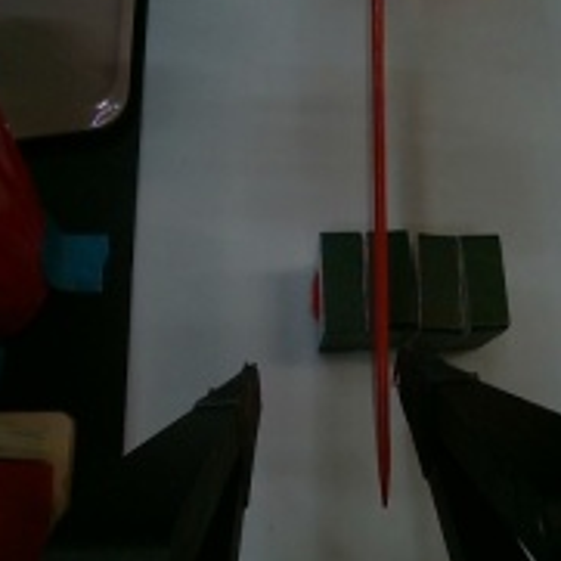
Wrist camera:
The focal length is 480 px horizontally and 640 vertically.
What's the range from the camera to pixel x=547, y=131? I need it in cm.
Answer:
approximately 28.7 cm
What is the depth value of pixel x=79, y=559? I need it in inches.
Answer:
approximately 2.8 in
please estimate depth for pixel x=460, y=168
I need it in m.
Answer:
approximately 0.281 m
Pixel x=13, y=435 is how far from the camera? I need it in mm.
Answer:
approximately 204 mm
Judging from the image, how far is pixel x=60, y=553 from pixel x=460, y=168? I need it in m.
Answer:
approximately 0.265 m
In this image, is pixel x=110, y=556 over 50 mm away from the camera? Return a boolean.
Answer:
true
